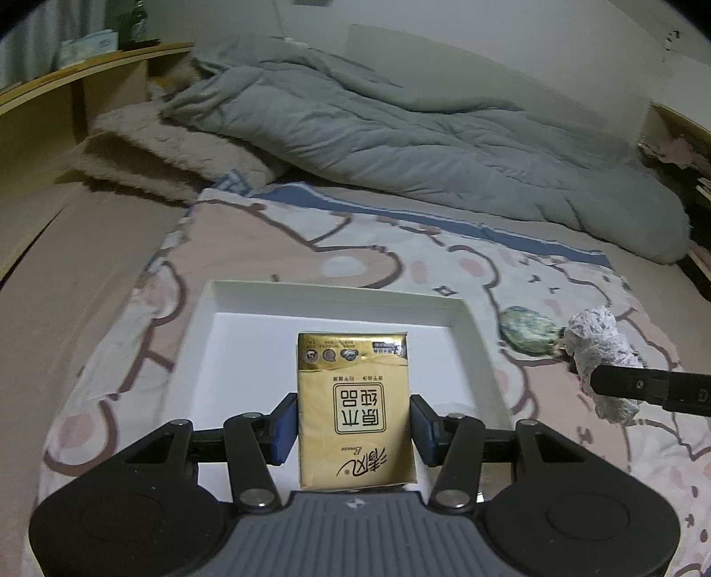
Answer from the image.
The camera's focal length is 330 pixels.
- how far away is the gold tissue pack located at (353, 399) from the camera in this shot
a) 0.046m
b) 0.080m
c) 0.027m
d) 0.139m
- d
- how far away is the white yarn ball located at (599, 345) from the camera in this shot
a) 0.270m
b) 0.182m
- b
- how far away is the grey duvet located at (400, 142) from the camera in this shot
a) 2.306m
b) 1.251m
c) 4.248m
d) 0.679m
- d
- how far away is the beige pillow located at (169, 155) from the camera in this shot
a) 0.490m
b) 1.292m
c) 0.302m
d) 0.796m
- a
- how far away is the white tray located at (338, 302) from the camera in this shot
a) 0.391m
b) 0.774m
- a
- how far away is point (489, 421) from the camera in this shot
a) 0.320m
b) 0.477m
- a
